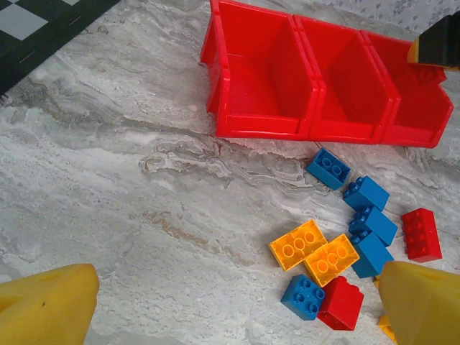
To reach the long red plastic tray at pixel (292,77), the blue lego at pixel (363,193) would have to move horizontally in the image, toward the left.
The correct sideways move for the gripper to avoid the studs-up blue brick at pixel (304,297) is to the left.
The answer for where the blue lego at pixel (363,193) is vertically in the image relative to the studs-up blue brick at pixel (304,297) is up.
